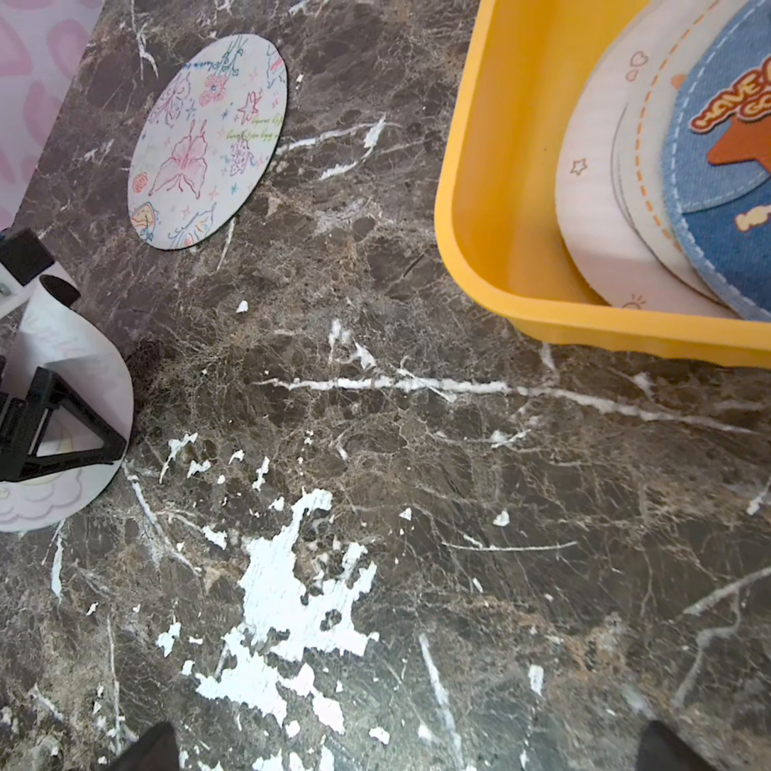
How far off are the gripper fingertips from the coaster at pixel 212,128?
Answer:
about 44.0 cm
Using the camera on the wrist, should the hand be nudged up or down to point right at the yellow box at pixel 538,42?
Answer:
up
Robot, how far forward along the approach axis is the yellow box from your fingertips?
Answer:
about 24.8 cm
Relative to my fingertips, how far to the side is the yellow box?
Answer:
right by 6.5 cm
